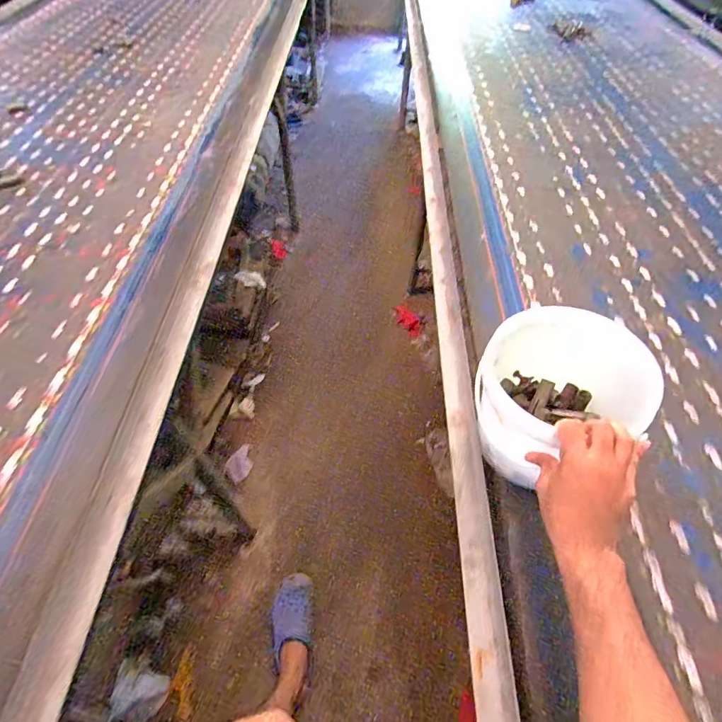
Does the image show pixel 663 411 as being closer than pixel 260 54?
Yes

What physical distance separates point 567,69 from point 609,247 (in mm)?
1304

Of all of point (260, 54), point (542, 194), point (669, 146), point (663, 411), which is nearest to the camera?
point (663, 411)

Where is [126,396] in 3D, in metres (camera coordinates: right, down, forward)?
(-0.395, 0.059, 0.711)

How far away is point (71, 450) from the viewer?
2.108 feet

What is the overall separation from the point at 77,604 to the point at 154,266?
0.64m

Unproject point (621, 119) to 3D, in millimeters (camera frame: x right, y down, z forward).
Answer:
(902, -836, 1460)

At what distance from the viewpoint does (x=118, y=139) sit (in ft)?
4.33

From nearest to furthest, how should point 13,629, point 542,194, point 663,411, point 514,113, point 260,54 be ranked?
point 13,629 → point 663,411 → point 542,194 → point 514,113 → point 260,54

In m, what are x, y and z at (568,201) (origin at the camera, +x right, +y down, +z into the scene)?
(0.534, -0.412, 1.089)

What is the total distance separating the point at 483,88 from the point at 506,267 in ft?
3.57

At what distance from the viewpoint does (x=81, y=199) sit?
3.549ft

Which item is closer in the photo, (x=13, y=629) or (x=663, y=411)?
(x=13, y=629)

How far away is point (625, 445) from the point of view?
1.446 feet

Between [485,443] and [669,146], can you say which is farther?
[669,146]

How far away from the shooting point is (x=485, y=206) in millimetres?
1070

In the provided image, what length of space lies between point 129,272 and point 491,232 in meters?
0.82

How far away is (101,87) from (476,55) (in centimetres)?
153.2

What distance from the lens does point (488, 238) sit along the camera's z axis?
0.99 m

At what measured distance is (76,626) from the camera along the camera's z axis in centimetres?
52.0

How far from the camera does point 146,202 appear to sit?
1.07 meters

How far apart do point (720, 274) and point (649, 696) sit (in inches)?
36.39

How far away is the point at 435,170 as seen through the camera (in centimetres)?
119.9
